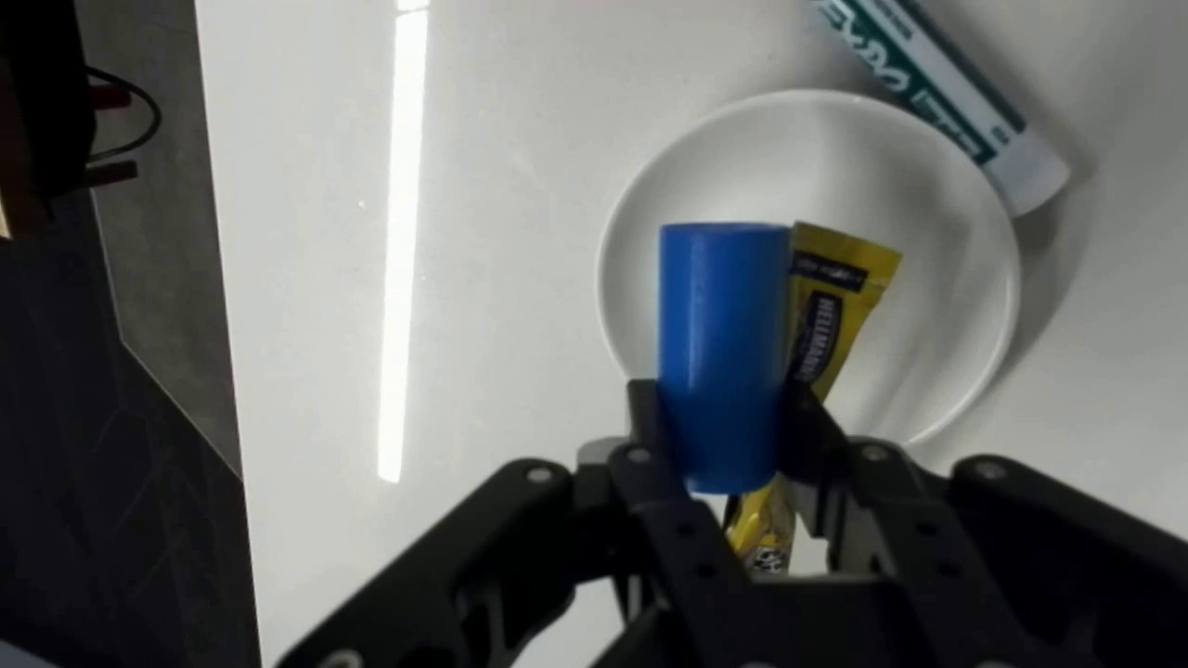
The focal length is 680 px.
Input: Would a small pan to the right move the shallow round white dish near column 814, row 156 closer to the edge of the picture?
(A) no
(B) yes
Output: (A)
Input: Which side of the photo is the shallow round white dish near column 814, row 156 on, right or left?
(A) left
(B) right
Output: (B)
